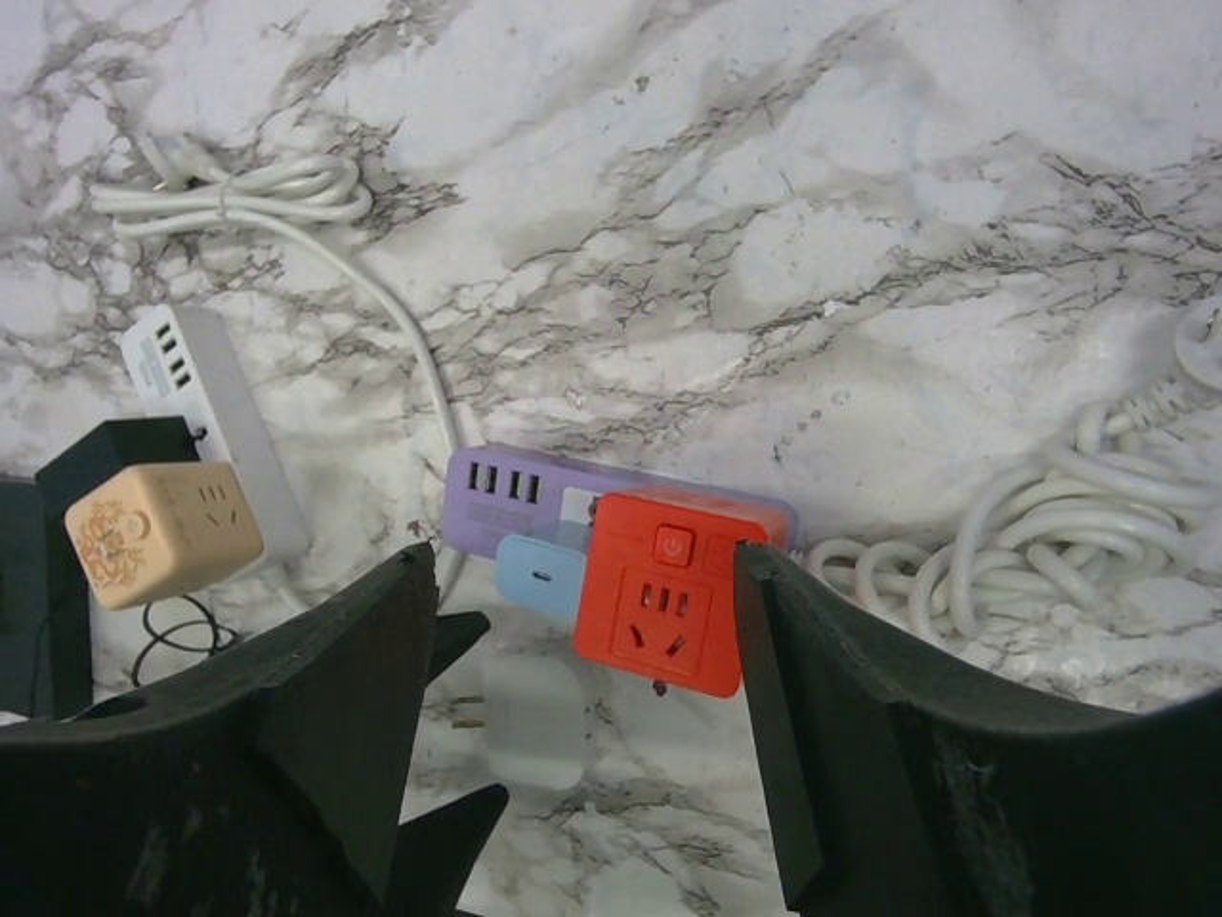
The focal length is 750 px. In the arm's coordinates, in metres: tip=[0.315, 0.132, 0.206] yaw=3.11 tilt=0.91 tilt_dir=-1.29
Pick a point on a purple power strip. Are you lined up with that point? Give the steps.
Purple power strip: pixel (503, 488)
Going straight down, the gripper lands at: (724, 514)
Offset right in the image ≈ -0.115 m
Offset up in the image ≈ 0.006 m
Image right, in the arm's axes = (cos(yaw), sin(yaw)) = (cos(3.11), sin(3.11)) = (-1.000, 0.032)
Image up, in the arm's axes = (-sin(yaw), cos(yaw)) = (-0.032, -1.000)
Move = offset right × image right + offset up × image up = -0.115 × (-1.000, 0.032) + 0.006 × (-0.032, -1.000) = (0.115, -0.010) m
Goal = tip + move = (0.315, 0.132) + (0.115, -0.010) = (0.430, 0.122) m
Length of the move = √(0.115² + (-0.010)²) = 0.115 m
Lined up (within 0.02 m)? 0.115 ≥ 0.02, so no
